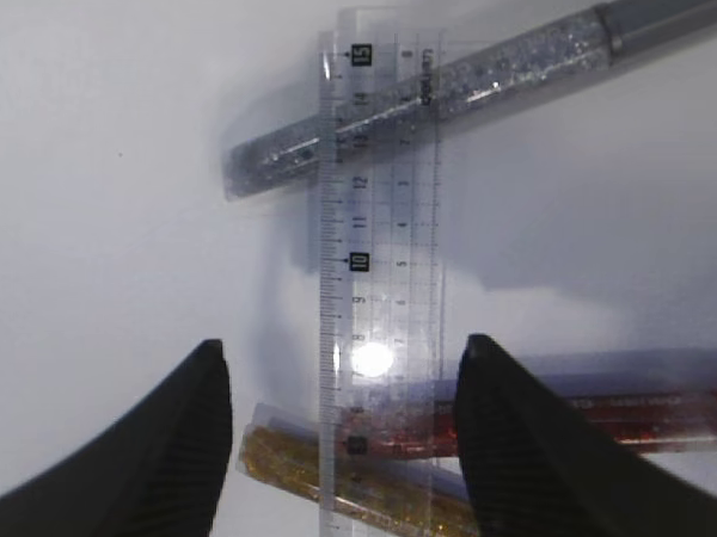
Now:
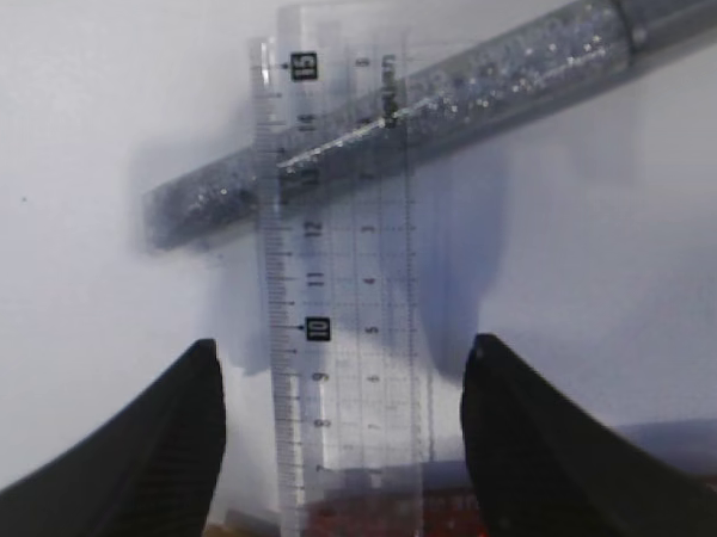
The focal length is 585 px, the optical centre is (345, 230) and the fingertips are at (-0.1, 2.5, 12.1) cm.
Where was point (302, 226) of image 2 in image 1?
[352, 180]
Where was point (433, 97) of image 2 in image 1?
[459, 82]
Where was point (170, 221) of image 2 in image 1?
[245, 174]
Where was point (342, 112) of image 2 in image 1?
[388, 92]
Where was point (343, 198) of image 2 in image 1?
[385, 159]
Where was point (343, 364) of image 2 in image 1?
[378, 290]
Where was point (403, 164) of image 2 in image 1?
[434, 133]
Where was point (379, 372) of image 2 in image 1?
[405, 298]
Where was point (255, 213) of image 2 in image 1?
[315, 168]
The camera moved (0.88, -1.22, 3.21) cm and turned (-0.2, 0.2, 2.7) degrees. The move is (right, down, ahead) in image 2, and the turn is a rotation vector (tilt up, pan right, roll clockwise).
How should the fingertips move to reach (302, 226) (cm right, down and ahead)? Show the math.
Same point in image 1: (352, 180)
Lens distortion: small
Corrected for the turn = (352, 180) rotated by (0.2, -0.2, -2.7) degrees = (348, 178)
Parallax in y = 178 − 226 = -48 px
Pixels from centre = 178 − 230 = -52 px
Depth = (focal length × move down − pixels from centre × move ahead) ÷ parallax = (585 × (-1.22) − (-52) × 3.21) ÷ (-48) = (-713.7 − (-166.92)) ÷ (-48) = -546.78 ÷ (-48) = 11.4 cm
Right of the camera = (x − centre x) × depth ÷ focal length = (302 − 345) × 11.4 ÷ 585 = -0.8 cm
Down from the camera = (y − centre y) × depth ÷ focal length = (226 − 230) × 11.4 ÷ 585 = -0.1 cm
From the fingertips = (right, down, depth) − fingertips = (-0.8, -0.1, 11.4) − (-0.1, 2.5, 12.1) = (-0.7, -2.6, -0.7) cm
Between the fingers? no
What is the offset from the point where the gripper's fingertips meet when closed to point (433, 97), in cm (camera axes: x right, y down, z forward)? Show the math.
Same point in image 1: (459, 82)
Lens distortion: small
Corrected for the turn = (459, 82) rotated by (0.2, -0.2, -2.7) degrees = (450, 75)
Parallax in y = 75 − 97 = -22 px
Pixels from centre = 75 − 230 = -155 px
Depth = (focal length × move down − pixels from centre × move ahead) ÷ parallax = (585 × (-1.22) − (-155) × 3.21) ÷ (-22) = (-713.7 − (-497.55)) ÷ (-22) = -216.15 ÷ (-22) = 9.8 cm
Right of the camera = (x − centre x) × depth ÷ focal length = (433 − 345) × 9.8 ÷ 585 = 1.5 cm
Down from the camera = (y − centre y) × depth ÷ focal length = (97 − 230) × 9.8 ÷ 585 = -2.2 cm
From the fingertips = (right, down, depth) − fingertips = (1.5, -2.2, 9.8) − (-0.1, 2.5, 12.1) = (1.6, -4.7, -2.3) cm
Between the fingers? no
